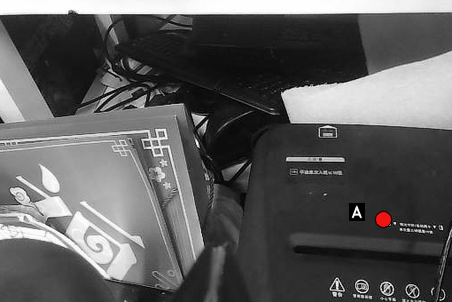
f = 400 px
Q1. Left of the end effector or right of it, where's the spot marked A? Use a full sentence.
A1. Relative to my fingers, the spot marked A is on my right.

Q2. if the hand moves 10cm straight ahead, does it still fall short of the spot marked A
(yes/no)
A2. Yes.

